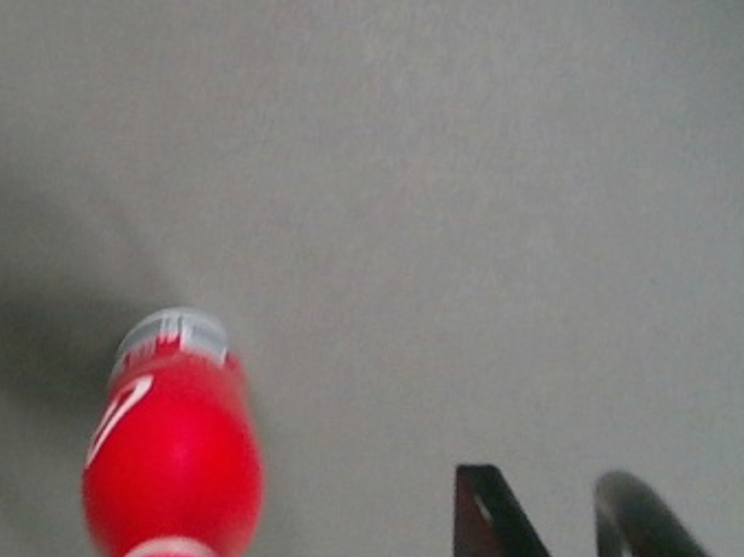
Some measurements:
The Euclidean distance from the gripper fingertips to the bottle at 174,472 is 1.8 inches.
